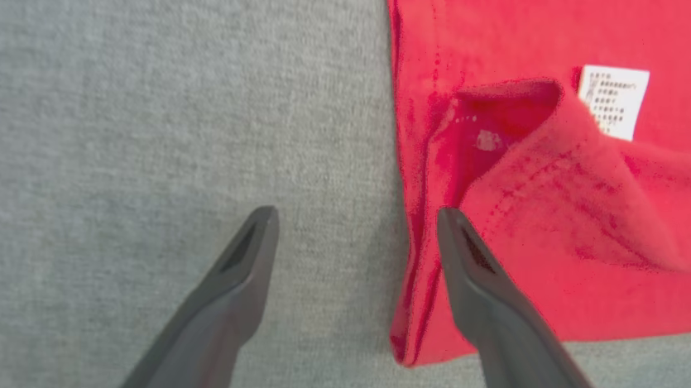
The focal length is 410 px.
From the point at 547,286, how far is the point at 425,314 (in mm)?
52

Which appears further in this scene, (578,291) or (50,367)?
(578,291)

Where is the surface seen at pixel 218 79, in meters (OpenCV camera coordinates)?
(-0.033, -0.030, 0.107)

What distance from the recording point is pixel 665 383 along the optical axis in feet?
0.581

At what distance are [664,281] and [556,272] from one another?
60 mm

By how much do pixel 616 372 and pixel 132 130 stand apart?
205 millimetres

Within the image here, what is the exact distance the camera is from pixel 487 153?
0.124 meters

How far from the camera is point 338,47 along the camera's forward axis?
0.115 meters

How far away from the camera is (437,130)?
0.122 m

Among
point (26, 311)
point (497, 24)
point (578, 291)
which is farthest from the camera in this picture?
point (578, 291)

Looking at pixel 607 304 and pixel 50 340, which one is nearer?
pixel 50 340

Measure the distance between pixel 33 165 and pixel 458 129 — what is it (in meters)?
0.114

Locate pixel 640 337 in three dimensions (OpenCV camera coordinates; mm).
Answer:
(127, 62, 169)

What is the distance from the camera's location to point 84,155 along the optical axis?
100 millimetres

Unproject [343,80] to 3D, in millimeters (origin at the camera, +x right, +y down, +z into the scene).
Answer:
(0, -32, 117)

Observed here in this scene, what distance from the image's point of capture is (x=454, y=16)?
12.0 centimetres

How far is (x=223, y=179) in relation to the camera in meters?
0.110

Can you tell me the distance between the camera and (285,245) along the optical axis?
11.6cm

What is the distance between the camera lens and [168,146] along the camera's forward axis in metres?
0.105

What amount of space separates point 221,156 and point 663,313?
190 mm

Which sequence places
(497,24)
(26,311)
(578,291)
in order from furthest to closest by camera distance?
(578,291)
(497,24)
(26,311)

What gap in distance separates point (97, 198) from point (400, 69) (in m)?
0.089
